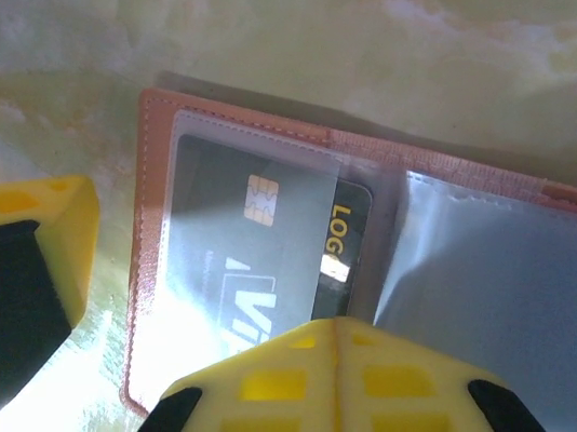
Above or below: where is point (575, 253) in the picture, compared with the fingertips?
Above.
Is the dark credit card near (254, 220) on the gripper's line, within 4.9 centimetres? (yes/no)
Yes.
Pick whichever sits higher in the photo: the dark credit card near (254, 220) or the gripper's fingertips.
The dark credit card near (254, 220).
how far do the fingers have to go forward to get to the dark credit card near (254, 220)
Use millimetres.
21 millimetres.
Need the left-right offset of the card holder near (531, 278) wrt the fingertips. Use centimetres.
Right 3.7 centimetres.
